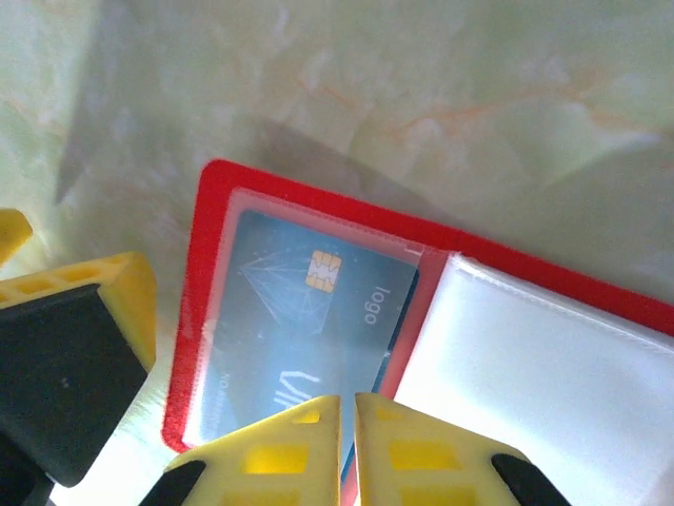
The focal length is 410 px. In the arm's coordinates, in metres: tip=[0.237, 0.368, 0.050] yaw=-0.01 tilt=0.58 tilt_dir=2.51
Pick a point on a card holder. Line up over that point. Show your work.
Card holder: at (216, 201)
Spot straight below the gripper: (393, 370)
Gap right in the picture: about -0.046 m
Gap up in the picture: about 0.050 m
Picture right, in the arm's axes = (cos(yaw), sin(yaw)) = (cos(-0.01), sin(-0.01)) = (1.000, -0.010)
Picture up, in the arm's axes = (-sin(yaw), cos(yaw)) = (0.010, 1.000)
Move = gap right * picture right + gap up * picture up = -0.046 * (1.000, -0.010) + 0.050 * (0.010, 1.000) = (-0.045, 0.050) m
Goal = tip + move = (0.237, 0.368) + (-0.045, 0.050) = (0.192, 0.418) m
Distance to move = sqrt((-0.045)^2 + 0.050^2) = 0.067 m
Lined up to begin with (within 0.02 m)? 0.067 >= 0.02, so no
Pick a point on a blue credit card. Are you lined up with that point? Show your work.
Blue credit card: at (306, 317)
Spot straight below the gripper: (393, 370)
Gap right in the picture: about -0.024 m
Gap up in the picture: about 0.015 m
Picture right, in the arm's axes = (cos(yaw), sin(yaw)) = (cos(-0.01), sin(-0.01)) = (1.000, -0.010)
Picture up, in the arm's axes = (-sin(yaw), cos(yaw)) = (0.010, 1.000)
Move = gap right * picture right + gap up * picture up = -0.024 * (1.000, -0.010) + 0.015 * (0.010, 1.000) = (-0.024, 0.015) m
Goal = tip + move = (0.237, 0.368) + (-0.024, 0.015) = (0.213, 0.383) m
Distance to move = sqrt((-0.024)^2 + 0.015^2) = 0.028 m
Lined up (within 0.02 m)? 0.028 >= 0.02, so no
